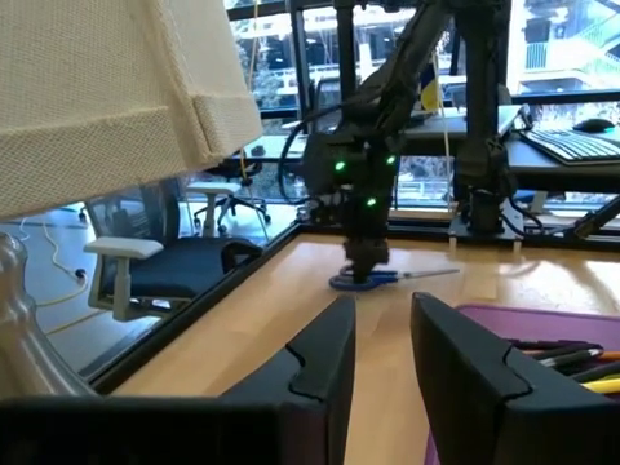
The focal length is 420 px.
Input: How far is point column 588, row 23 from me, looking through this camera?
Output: about 2.67 m
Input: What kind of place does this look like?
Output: It looks like an office or lab workspace with desks, office chairs and large windows.
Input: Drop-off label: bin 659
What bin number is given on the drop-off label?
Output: The label gives bin number 659.
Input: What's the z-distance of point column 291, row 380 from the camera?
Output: about 0.06 m
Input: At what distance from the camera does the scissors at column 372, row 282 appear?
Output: about 0.62 m
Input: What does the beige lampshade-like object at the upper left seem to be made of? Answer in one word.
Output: Fabric
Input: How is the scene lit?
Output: Bright daylight comes in through the large windows in the background.
